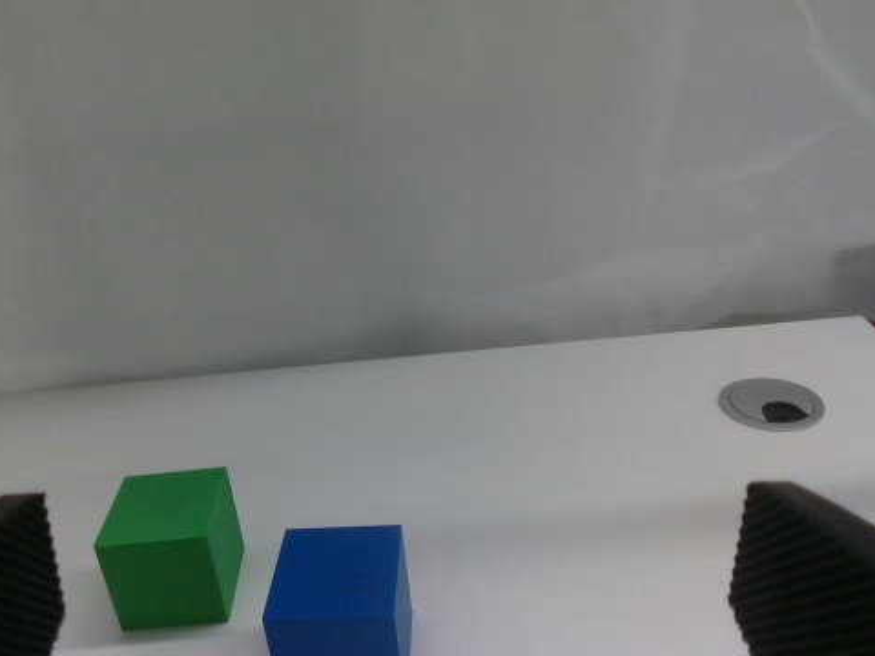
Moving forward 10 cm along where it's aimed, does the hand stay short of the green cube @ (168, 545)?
yes
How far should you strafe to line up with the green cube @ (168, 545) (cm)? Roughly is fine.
My estimate is 9 cm to the left.
